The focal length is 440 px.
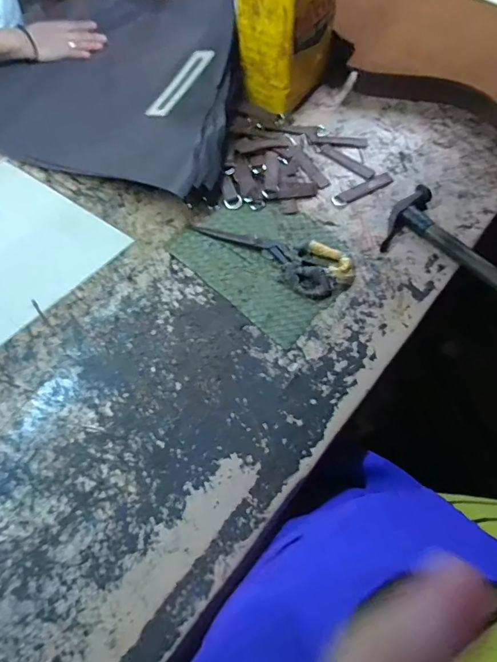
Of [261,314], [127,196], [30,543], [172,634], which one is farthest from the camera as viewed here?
[127,196]

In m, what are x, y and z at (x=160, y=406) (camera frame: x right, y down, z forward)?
(-0.107, 0.091, 0.527)

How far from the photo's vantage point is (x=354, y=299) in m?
0.59

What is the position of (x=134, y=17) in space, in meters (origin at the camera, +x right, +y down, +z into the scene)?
(-0.235, -0.646, 0.898)

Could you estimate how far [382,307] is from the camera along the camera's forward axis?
58.7cm

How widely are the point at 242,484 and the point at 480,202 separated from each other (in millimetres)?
559

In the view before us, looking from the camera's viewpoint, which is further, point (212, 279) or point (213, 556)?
point (212, 279)

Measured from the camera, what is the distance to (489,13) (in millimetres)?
847

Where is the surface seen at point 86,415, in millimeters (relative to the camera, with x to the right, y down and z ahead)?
(-194, 102, 523)

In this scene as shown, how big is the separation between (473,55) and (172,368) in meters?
0.78

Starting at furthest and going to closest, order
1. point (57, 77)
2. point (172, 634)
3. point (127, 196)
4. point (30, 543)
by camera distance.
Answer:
point (57, 77), point (127, 196), point (30, 543), point (172, 634)

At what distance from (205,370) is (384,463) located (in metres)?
0.25

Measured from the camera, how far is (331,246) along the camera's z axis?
2.069 ft

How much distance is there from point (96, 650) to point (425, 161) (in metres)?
0.80

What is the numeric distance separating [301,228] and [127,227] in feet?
0.86

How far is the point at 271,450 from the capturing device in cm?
50.0

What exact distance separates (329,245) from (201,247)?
0.19 meters

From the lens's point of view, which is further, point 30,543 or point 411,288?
point 411,288

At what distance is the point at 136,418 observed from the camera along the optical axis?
52.0 centimetres

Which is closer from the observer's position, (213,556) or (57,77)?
(213,556)

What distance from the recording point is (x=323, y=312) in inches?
23.00

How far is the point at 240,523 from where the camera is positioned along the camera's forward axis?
18.34 inches

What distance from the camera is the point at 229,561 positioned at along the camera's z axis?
45.0 centimetres
